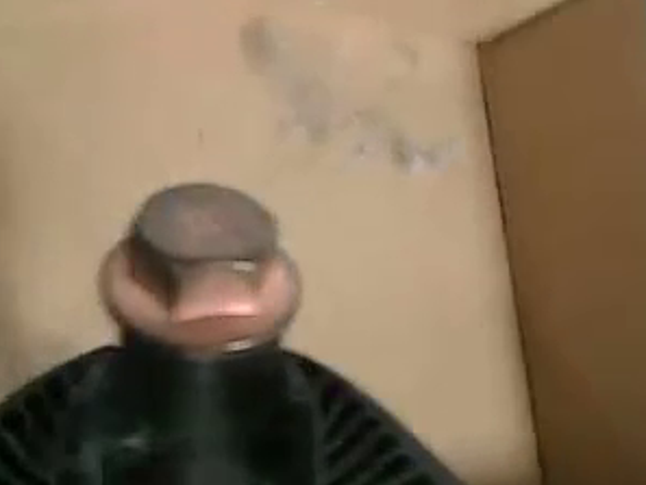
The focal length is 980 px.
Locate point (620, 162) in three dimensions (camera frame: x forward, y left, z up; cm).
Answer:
(22.4, -6.5, 1.8)

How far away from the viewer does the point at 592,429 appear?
0.749ft

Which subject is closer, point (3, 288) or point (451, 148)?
point (3, 288)

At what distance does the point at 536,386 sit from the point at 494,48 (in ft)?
0.273

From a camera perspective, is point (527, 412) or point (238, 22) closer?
point (238, 22)

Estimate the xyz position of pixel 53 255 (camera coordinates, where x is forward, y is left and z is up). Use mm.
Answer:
(169, 47, -2)

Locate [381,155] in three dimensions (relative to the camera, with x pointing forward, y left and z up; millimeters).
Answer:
(226, -13, 20)

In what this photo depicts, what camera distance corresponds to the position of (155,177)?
18.5cm

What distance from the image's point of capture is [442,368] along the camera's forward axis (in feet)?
0.739

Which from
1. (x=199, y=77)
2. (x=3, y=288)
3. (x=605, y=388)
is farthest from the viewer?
(x=605, y=388)

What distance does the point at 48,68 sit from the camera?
175mm

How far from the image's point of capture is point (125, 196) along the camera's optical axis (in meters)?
0.179

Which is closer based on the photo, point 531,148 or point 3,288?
point 3,288

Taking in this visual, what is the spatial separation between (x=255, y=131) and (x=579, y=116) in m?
0.078

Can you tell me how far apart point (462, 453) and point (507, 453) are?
0.049 ft

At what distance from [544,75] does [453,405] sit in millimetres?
81

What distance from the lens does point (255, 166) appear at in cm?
20.1

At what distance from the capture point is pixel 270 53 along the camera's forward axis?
0.210m

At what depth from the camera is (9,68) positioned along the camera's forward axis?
0.170 metres

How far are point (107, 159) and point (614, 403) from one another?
12.3 centimetres

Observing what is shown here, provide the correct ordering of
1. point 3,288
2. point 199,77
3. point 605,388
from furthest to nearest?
1. point 605,388
2. point 199,77
3. point 3,288

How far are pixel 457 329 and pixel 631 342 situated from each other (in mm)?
37

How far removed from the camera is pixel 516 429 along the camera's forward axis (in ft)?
0.778
